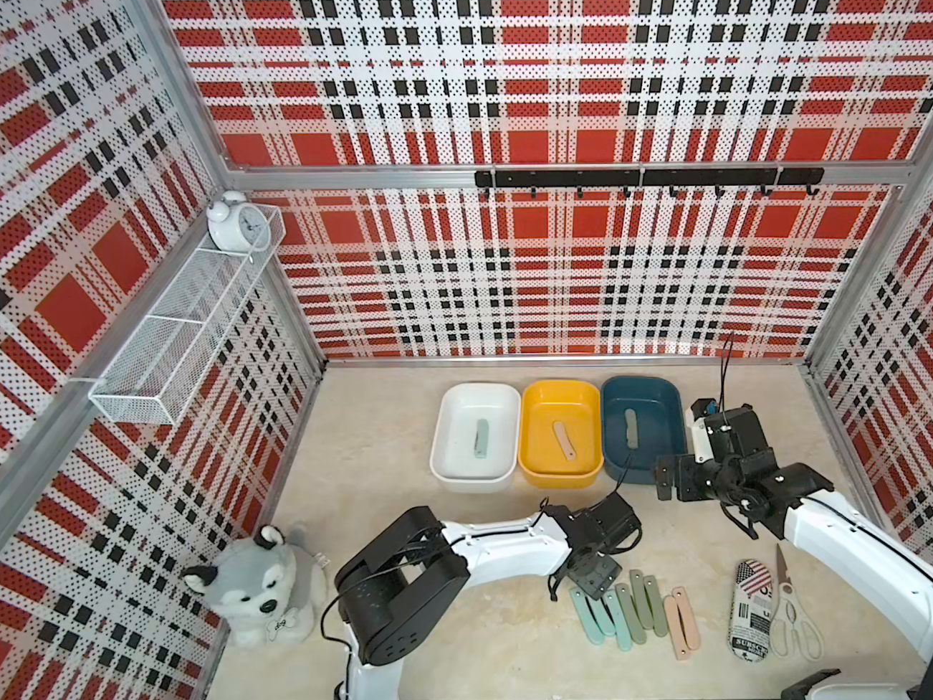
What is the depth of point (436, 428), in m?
1.04
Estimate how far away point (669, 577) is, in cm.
90.6
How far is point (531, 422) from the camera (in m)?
1.11
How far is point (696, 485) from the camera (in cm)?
75.8
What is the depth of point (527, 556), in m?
0.59
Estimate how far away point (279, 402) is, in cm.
112.7
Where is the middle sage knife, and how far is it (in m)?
(640, 601), 0.871 m
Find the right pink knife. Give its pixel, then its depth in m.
(686, 644), 0.826 m
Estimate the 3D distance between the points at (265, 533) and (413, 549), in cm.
31.5
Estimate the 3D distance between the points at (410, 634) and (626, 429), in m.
0.71
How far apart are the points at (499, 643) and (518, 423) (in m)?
0.40
